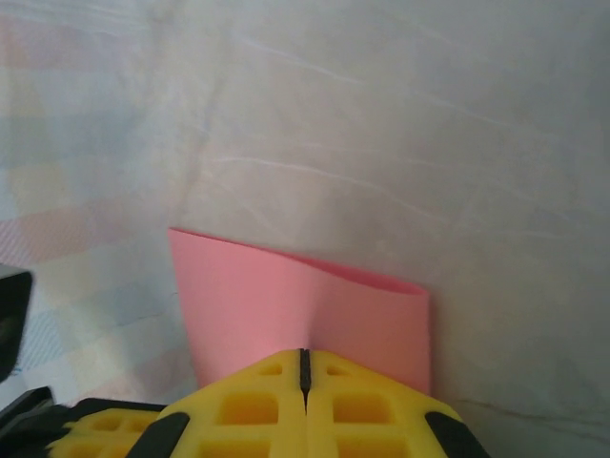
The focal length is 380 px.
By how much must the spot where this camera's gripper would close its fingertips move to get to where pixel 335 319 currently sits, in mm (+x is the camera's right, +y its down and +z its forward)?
(7, -14, -6)

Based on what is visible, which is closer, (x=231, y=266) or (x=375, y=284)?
(x=375, y=284)

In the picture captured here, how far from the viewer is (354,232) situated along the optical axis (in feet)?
0.257

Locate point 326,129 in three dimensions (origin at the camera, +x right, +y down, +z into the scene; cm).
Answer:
(0.5, -2.0, 7.6)

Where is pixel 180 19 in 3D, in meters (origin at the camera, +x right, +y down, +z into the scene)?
(-0.032, -0.056, 0.098)

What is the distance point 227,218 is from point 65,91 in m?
0.118

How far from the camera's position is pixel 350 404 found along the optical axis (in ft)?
0.233

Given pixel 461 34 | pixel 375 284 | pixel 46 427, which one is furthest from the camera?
pixel 46 427

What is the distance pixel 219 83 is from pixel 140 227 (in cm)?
7.8

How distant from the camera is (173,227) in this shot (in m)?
0.130

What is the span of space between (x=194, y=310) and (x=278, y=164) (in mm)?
73

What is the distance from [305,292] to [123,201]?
0.329ft

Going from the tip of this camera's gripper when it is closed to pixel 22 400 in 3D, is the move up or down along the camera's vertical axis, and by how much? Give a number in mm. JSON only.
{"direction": "down", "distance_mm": 40}

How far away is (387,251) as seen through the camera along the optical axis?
74 mm

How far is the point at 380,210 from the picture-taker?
0.073 m

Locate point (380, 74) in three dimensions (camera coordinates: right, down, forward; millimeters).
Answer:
(14, -27, 65)

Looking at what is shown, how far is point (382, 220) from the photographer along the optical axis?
0.239 ft

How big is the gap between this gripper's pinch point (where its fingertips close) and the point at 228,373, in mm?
51

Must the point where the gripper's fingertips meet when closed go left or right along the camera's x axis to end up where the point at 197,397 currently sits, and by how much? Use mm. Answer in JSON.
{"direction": "left", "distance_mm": 20}

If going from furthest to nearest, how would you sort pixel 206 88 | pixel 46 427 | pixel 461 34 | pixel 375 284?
1. pixel 46 427
2. pixel 206 88
3. pixel 375 284
4. pixel 461 34

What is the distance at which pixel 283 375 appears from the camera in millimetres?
77

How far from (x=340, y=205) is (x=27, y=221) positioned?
303 mm

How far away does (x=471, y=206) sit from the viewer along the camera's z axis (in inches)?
2.39

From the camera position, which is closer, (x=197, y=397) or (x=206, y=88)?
(x=197, y=397)

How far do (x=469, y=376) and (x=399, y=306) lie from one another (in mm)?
17

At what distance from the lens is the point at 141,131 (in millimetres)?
128

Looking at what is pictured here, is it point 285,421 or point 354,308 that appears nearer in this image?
point 285,421
